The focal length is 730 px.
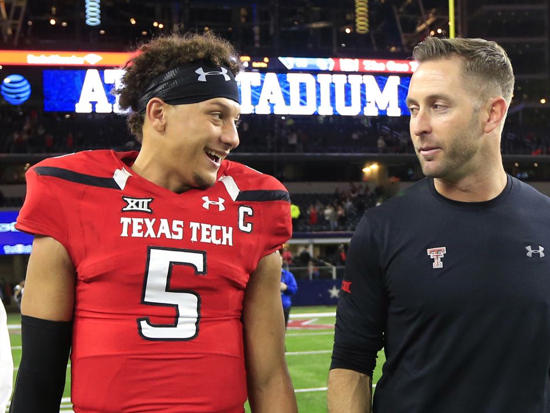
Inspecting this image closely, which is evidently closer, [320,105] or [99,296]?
[99,296]

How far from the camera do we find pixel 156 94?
2.13 m

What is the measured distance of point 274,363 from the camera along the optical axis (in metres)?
2.11

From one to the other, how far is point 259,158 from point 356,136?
19.0ft

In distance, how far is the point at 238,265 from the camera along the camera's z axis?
2039mm

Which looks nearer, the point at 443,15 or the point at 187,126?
the point at 187,126

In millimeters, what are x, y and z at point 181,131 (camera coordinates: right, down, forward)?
(-265, -215, 2084)

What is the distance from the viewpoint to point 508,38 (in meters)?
43.5

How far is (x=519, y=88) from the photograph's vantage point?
41598mm

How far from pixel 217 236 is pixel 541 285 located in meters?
0.91

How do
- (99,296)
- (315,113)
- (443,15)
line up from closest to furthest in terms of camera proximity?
1. (99,296)
2. (315,113)
3. (443,15)

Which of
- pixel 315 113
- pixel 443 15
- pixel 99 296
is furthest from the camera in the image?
pixel 443 15

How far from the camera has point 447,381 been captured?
6.40ft

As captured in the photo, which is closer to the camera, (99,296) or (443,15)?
(99,296)

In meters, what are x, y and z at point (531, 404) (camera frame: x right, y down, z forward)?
(0.70, 0.54, 1.95)

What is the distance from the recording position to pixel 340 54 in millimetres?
31615

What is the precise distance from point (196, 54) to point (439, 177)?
2.60ft

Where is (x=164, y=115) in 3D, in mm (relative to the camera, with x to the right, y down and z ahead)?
(-318, -263, 2116)

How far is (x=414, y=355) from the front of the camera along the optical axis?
6.53ft

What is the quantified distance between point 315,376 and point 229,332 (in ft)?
23.3

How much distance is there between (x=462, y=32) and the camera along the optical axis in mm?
41978

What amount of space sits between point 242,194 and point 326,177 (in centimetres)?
3104

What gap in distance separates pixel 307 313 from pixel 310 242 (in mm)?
8874
